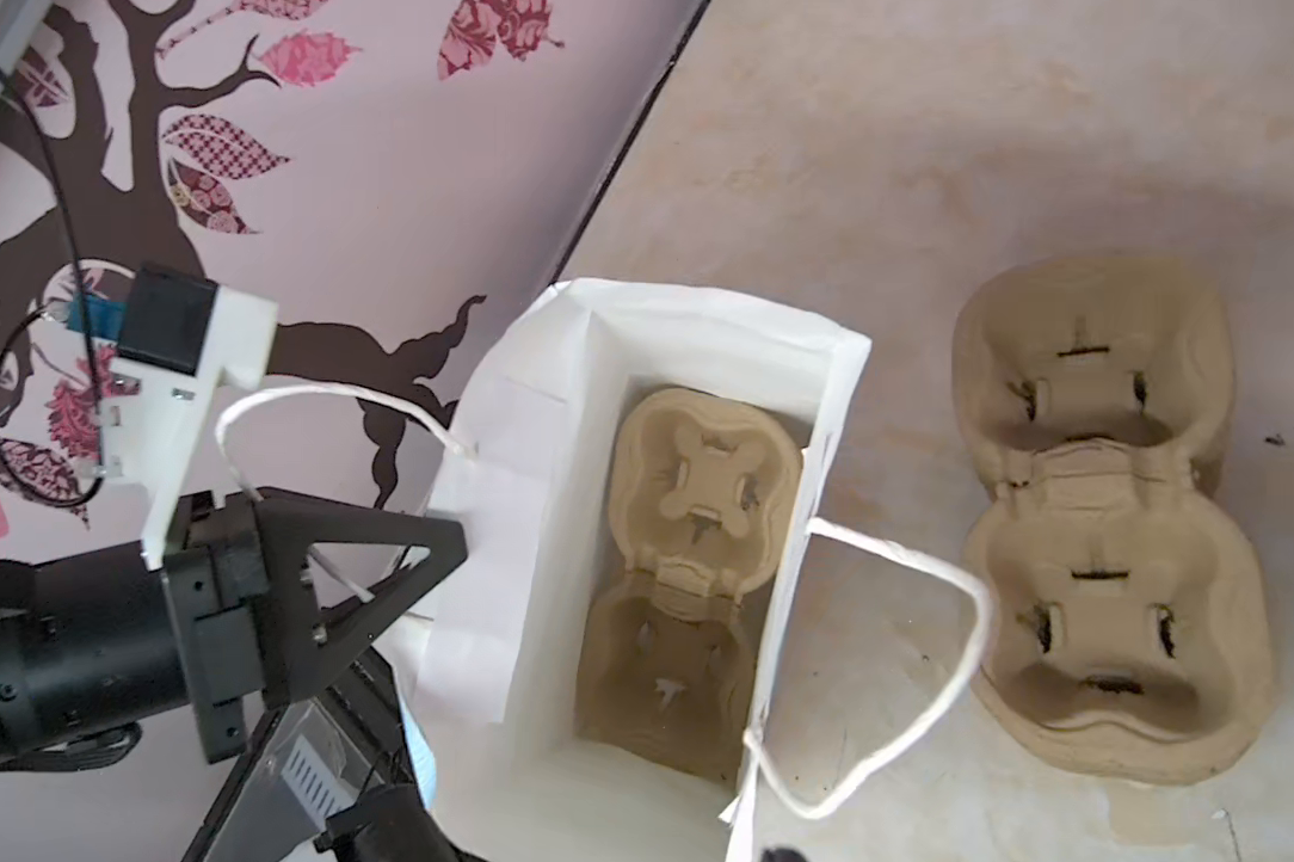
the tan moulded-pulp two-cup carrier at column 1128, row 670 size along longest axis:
0.216 m
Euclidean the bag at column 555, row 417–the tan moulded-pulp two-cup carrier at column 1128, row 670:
0.269 m
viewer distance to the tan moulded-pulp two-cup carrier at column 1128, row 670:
0.347 m
